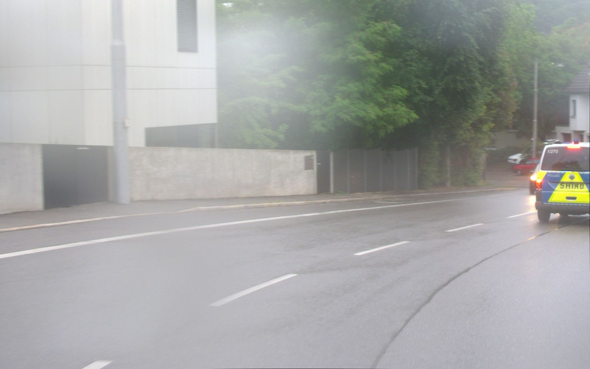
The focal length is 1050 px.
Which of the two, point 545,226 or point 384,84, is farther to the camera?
point 384,84

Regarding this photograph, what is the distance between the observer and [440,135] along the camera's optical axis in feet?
144

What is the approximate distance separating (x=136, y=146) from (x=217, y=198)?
4836 millimetres

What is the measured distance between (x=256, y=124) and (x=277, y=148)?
1.08 metres

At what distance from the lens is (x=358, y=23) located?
3798cm

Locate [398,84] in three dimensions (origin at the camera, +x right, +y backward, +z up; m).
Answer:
(3.94, -39.41, 3.57)

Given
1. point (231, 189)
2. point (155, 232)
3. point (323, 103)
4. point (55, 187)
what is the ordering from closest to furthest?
1. point (155, 232)
2. point (55, 187)
3. point (231, 189)
4. point (323, 103)

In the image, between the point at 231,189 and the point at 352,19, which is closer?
the point at 231,189

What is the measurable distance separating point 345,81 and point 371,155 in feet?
12.8

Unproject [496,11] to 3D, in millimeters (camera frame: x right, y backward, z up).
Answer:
(7514, -38985, 6230)

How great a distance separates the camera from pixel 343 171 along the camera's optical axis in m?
37.7

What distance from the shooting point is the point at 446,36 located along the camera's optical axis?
38.8 metres

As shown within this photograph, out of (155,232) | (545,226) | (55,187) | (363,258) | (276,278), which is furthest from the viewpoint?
(545,226)

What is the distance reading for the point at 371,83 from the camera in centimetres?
3739

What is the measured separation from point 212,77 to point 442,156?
1799 centimetres

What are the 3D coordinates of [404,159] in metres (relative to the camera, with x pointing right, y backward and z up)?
(4.66, -43.98, 0.89)

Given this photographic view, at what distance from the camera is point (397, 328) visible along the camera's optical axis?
10025mm

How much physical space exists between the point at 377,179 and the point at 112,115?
1597 cm

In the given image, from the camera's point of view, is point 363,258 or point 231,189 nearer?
point 363,258

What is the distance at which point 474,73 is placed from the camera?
3930 cm

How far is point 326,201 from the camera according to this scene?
105 feet

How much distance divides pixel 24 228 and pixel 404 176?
27.1m

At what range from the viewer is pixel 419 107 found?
129 ft
